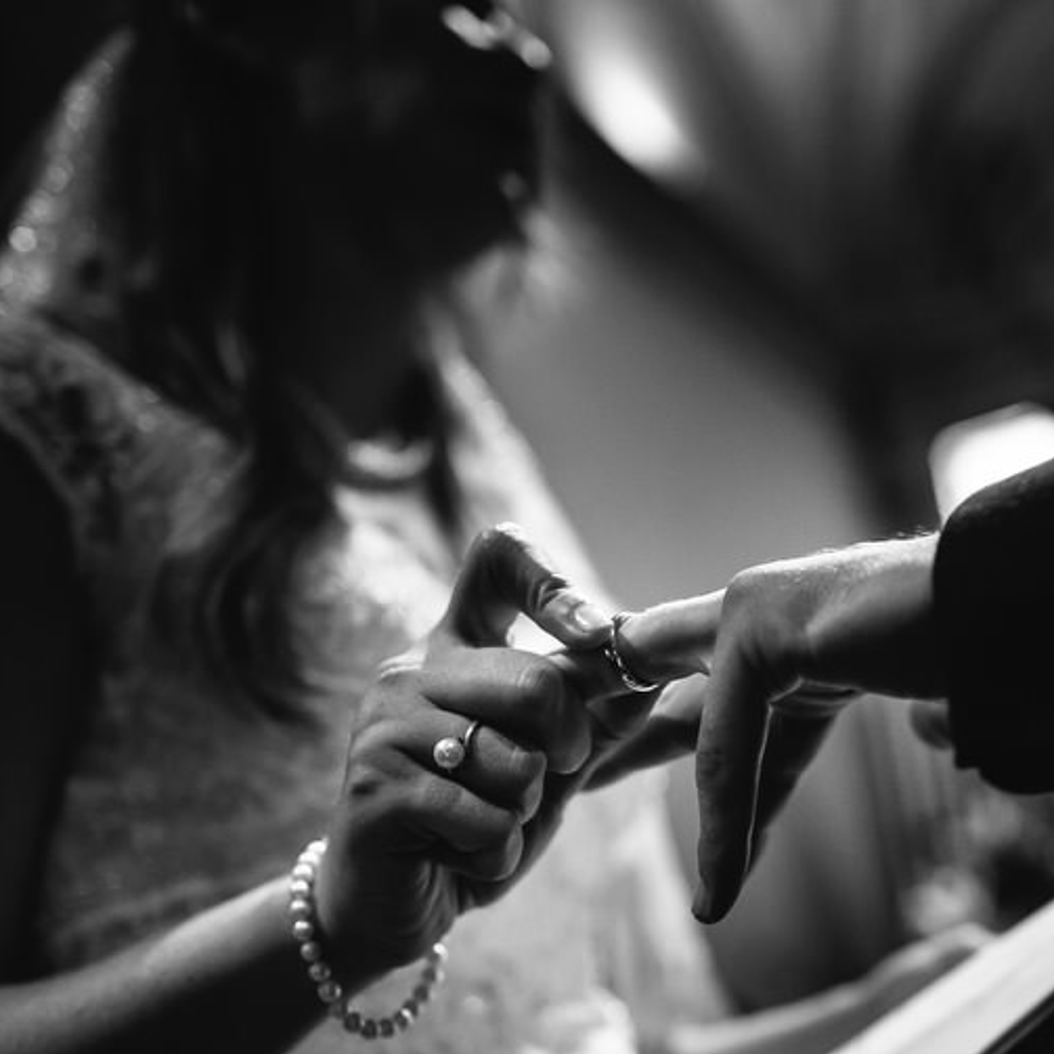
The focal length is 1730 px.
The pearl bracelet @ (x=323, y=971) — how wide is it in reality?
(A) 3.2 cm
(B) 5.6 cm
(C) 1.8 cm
B
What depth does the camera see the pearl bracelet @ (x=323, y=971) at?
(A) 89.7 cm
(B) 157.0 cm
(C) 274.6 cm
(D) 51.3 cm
D
